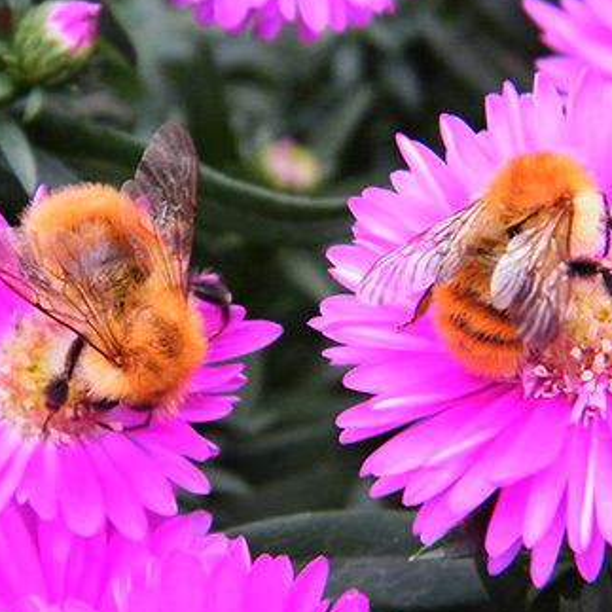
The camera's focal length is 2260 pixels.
**Depth reading at the bee with dark wing at pixel (118, 279)?**
143 mm.

**From this vantage point, how far off is the magenta aster flower at pixel (594, 381)?**
142 mm.

**Kindly provide the distance between the magenta aster flower at pixel (594, 381) and the bee with dark wing at pixel (118, 279).**
31 mm.

